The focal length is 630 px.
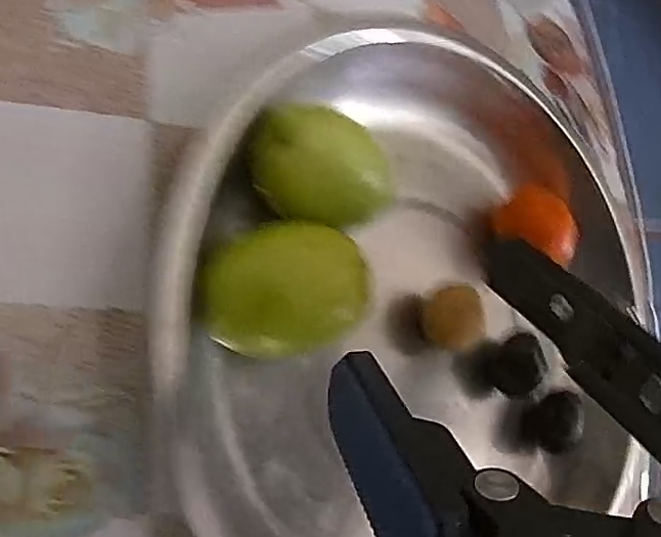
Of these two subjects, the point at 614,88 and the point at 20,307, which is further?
the point at 614,88

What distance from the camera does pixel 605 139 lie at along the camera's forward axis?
0.35 meters

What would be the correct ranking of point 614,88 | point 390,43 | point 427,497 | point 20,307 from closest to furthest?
point 427,497 < point 20,307 < point 390,43 < point 614,88

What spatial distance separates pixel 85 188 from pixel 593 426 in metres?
0.24

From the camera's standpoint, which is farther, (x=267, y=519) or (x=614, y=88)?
(x=614, y=88)

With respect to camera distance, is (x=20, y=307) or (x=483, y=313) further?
(x=483, y=313)

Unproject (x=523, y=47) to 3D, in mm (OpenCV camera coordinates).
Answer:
(112, -115, 322)

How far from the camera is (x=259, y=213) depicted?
0.20 meters

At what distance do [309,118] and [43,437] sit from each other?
0.12m

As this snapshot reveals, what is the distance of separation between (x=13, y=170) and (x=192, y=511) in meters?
0.11

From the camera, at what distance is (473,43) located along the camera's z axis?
241 mm

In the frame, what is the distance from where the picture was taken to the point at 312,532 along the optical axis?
0.643 feet

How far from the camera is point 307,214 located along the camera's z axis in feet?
0.62

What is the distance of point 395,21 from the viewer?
0.22 meters

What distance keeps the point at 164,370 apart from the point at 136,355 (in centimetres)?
3.2

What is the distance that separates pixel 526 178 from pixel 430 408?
4.51 inches

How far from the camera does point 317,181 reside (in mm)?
184

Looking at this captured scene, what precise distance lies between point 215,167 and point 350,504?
122mm

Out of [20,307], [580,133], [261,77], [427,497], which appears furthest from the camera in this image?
[580,133]

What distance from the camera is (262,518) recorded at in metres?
0.18

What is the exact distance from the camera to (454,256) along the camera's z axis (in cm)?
25.5

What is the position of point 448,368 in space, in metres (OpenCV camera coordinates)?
(0.047, 0.039, 0.242)

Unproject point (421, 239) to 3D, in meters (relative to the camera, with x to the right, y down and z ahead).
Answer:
(0.036, -0.010, 0.246)
